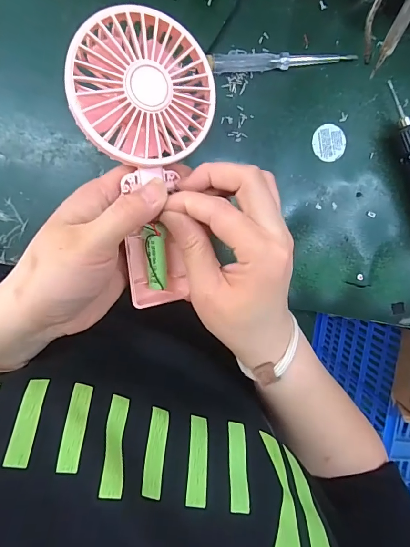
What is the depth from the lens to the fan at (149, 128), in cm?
23.6
